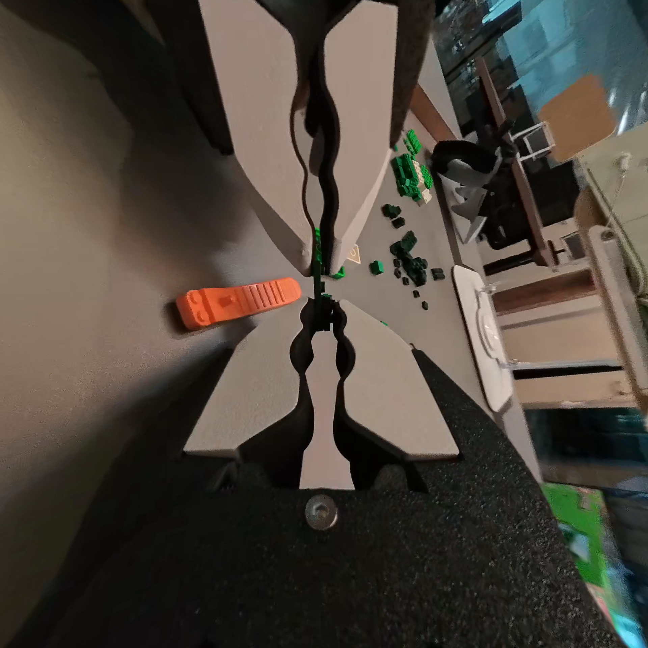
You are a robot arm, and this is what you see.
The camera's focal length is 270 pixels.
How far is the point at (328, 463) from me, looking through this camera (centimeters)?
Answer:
Estimated at 15.8cm.
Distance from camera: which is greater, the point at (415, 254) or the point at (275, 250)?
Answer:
The point at (415, 254) is more distant.
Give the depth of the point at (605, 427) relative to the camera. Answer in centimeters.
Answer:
Estimated at 294.9cm.
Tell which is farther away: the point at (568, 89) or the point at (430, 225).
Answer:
That would be the point at (568, 89).
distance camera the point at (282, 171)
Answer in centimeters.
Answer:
The point at (282, 171) sits about 10.0cm away.
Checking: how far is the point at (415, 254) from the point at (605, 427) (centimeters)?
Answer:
Straight line: 411.8cm.
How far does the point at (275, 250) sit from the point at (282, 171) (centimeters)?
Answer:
It comes to 7.2cm.
